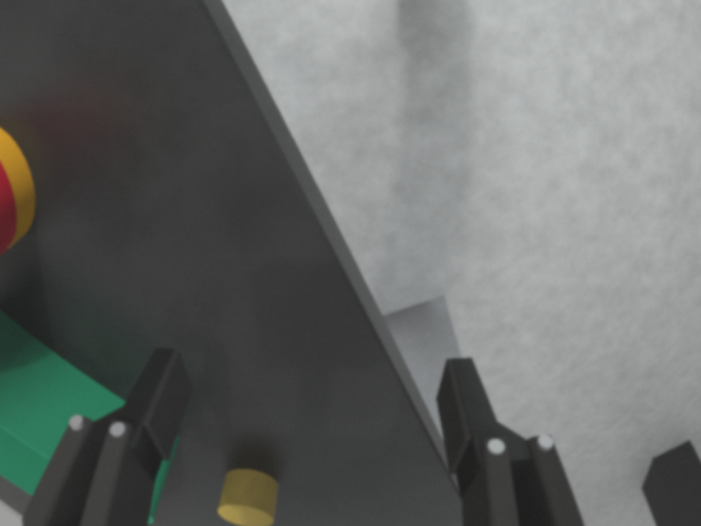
Q1. I'd like to know the distance between the cylinder seen at [249, 498] and the bin seen at [17, 400]. A rough figure will do.
A1. ~0.17 meters

Q2. Is it the case that the cylinder seen at [249, 498] lies farther from the camera than the bin seen at [17, 400]?
A2. yes

Q3. Where along the depth axis is the point at [115, 14], counting from the camera? A rough figure will do.
A3. ~0.12 meters

Q4. Is the point at [440, 78] or the point at [254, 468] the nearer one?
A4. the point at [254, 468]

Q5. Seen from the camera, which is farther off, the point at [583, 424] or the point at [352, 70]?
A5. the point at [583, 424]

